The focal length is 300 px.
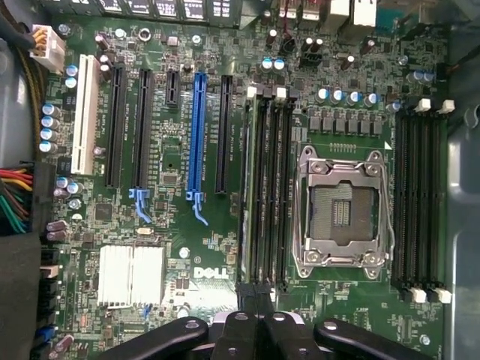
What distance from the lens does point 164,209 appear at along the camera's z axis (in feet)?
0.744

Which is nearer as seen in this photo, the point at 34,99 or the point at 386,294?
the point at 34,99

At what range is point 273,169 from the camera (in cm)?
23.3

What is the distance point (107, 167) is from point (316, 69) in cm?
18.2

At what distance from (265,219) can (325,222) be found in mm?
48

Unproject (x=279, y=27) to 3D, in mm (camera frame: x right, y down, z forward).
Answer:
(33, -127, 239)

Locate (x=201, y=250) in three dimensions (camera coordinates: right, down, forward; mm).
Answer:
(-29, 51, 228)

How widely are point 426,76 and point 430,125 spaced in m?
0.039

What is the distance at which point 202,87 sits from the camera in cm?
22.4

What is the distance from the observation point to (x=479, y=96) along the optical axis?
22.3 centimetres

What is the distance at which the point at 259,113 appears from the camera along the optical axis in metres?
0.233

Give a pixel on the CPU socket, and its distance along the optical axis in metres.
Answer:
(343, 213), 0.236 metres

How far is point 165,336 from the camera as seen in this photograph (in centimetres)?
8.4

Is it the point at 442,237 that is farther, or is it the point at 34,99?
the point at 442,237

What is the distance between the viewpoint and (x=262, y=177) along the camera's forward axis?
0.232 m

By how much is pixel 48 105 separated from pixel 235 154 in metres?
0.142

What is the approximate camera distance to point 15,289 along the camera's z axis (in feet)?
0.565
